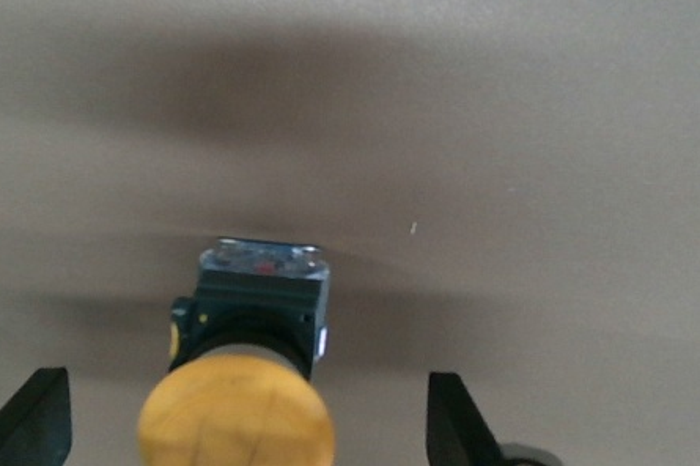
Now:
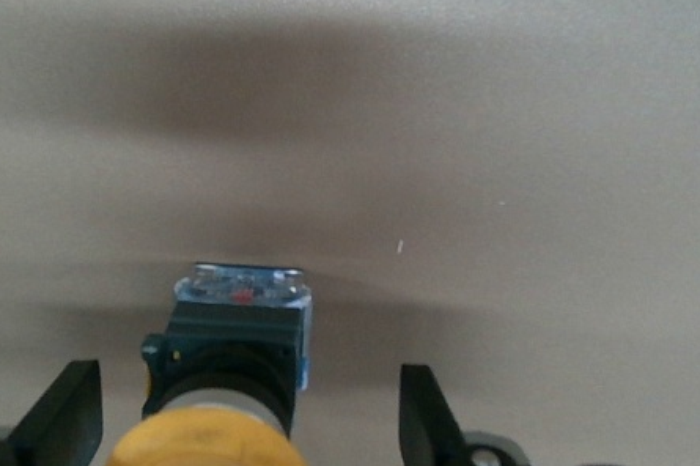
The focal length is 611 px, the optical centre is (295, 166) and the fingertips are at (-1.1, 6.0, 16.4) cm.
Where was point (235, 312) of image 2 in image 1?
[258, 281]
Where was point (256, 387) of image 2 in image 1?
[280, 345]
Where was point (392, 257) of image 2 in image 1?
[405, 237]
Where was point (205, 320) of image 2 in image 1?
[230, 287]
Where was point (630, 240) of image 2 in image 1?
[631, 229]
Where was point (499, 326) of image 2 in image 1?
[505, 308]
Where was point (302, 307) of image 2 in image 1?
[321, 280]
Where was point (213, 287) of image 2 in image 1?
[236, 259]
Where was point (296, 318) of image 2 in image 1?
[315, 289]
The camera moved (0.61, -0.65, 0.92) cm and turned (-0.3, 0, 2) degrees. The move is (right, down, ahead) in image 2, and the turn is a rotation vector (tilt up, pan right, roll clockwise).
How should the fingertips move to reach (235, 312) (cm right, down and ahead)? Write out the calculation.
In image 1: (258, 281)
Lens distortion: small
With the camera's turn undone = (258, 281) rotated by (0.3, 0, -2) degrees = (262, 279)
Parallax in y = 279 - 312 = -33 px
Pixels from centre = 279 - 166 = 113 px
Depth = (focal length · move down - pixels from centre · move ahead) / parallax = (611 · (-0.65) - 113 · 0.92) / (-33) = (-397.15 - 103.96) / (-33) = -501.11 / (-33) = 15.2 cm
Right of the camera = (x - centre x) · depth / focal length = (235 - 295) · 15.2 / 611 = -1.5 cm
Down from the camera = (y - centre y) · depth / focal length = (312 - 166) · 15.2 / 611 = 3.6 cm
Offset = (right, down, depth) - fingertips = (-1.5, 3.6, 15.2) - (-1.1, 6.0, 16.4) = (-0.4, -2.4, -1.2) cm
Is that point where the fingertips would close? no
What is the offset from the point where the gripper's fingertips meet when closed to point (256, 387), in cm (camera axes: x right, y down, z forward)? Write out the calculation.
In image 1: (280, 345)
Lens distortion: small
With the camera's turn undone = (280, 345) rotated by (0.3, 0, -2) degrees = (286, 342)
Parallax in y = 342 - 387 = -45 px
Pixels from centre = 342 - 166 = 176 px
Depth = (focal length · move down - pixels from centre · move ahead) / parallax = (611 · (-0.65) - 176 · 0.92) / (-45) = (-397.15 - 161.92) / (-45) = -559.07 / (-45) = 12.4 cm
Right of the camera = (x - centre x) · depth / focal length = (256 - 295) · 12.4 / 611 = -0.8 cm
Down from the camera = (y - centre y) · depth / focal length = (387 - 166) · 12.4 / 611 = 4.5 cm
Offset = (right, down, depth) - fingertips = (-0.8, 4.5, 12.4) - (-1.1, 6.0, 16.4) = (0.3, -1.5, -4.0) cm
Is that point where the fingertips would close? no
